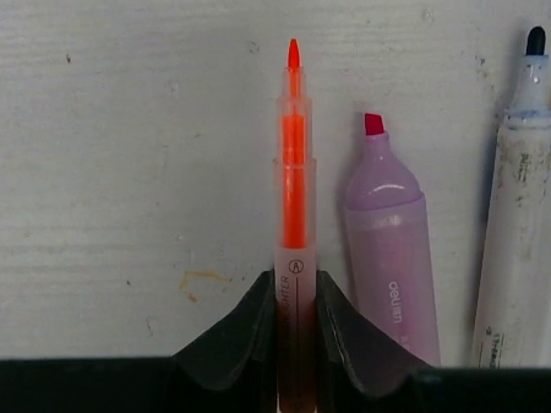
| pixel (191, 251) observed depth | 14.9 cm. |
| estimated depth of pixel (278, 356) | 12.3 cm. |
| depth at pixel (149, 158) | 14.0 cm. |
| est. distance pixel (505, 87) to pixel (448, 202) | 3.8 cm. |
| depth at pixel (505, 87) | 13.7 cm. |
| distance from camera to pixel (187, 250) | 14.9 cm. |
